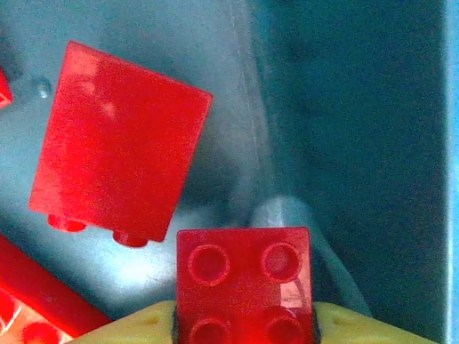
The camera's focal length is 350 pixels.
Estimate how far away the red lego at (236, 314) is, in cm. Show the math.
True span: about 3.0 cm
Endpoints: (176, 314), (313, 314)
Span in the image = 313 - 176 = 137 px
Distance = focal length * true span / span in the image = 350 * 3.0 / 137 = 7.7 cm
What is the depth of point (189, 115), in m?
0.082
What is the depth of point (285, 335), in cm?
7.5
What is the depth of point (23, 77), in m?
0.099
